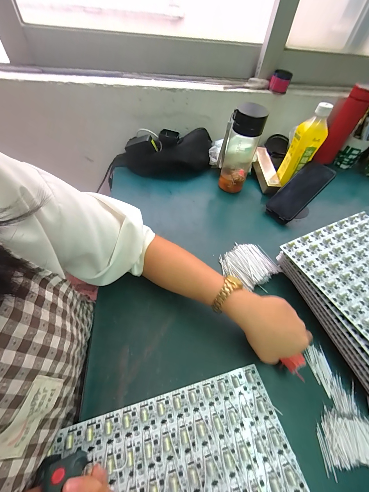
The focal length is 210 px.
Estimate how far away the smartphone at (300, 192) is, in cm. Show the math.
Opposite edges: (326, 165), (273, 218)
Physical size across the view ≈ 18.4 cm
Apparent size = √((326 - 273)² + (218 - 165)²) = 75 px
Depth = focal length · physical size / apparent size = 210 · 18.4 / 75 = 51.5 cm
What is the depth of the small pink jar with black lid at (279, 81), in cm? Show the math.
Opposite edges: (284, 70), (275, 93)
Physical size across the view ≈ 6.8 cm
Apparent size = √((284 - 275)² + (93 - 70)²) = 25 px
Depth = focal length · physical size / apparent size = 210 · 6.8 / 25 = 57.1 cm
